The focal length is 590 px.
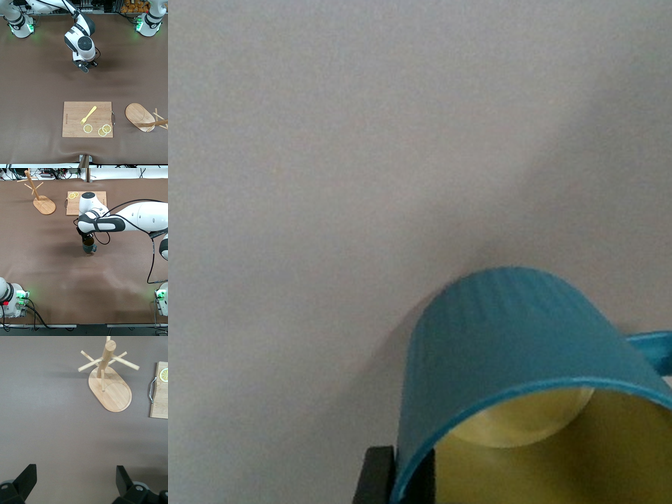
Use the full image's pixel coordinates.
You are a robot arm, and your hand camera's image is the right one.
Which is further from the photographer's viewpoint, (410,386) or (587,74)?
(587,74)

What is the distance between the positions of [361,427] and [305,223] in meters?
0.092

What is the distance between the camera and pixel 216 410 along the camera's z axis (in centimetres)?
24.6

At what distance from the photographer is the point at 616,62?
20.9cm

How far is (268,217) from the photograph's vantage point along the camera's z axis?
0.720ft

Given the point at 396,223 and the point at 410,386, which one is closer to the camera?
the point at 410,386

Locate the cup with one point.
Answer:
(572, 425)

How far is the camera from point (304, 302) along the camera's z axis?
0.760 ft

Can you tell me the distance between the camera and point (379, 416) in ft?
0.815

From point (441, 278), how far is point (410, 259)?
0.015 m

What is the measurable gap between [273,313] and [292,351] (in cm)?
1.8

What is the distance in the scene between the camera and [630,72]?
210 millimetres

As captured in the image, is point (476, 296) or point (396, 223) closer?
point (476, 296)

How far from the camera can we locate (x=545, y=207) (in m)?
0.224

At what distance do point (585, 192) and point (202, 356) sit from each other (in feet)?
0.540

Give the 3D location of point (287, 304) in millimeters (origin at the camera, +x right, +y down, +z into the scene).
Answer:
(-52, 21, 231)

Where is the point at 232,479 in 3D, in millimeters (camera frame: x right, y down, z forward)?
(-82, 99, 257)

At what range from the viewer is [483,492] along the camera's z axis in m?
0.198
